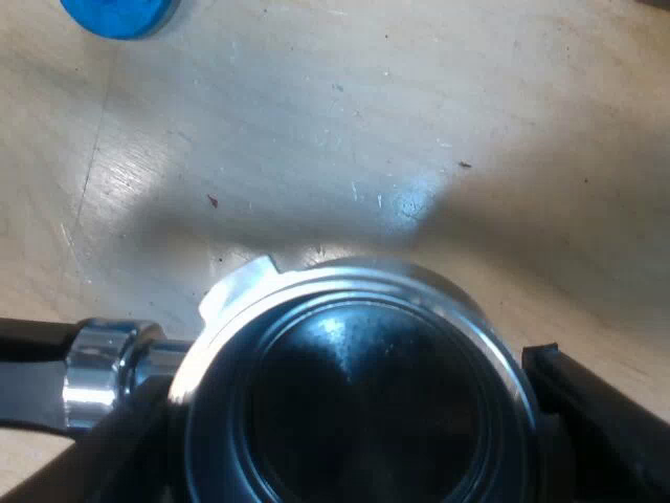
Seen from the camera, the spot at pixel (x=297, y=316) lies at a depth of 11.0 centimetres.
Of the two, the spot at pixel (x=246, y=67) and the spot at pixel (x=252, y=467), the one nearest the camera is the spot at pixel (x=252, y=467).
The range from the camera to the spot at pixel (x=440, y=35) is 22.6 centimetres.
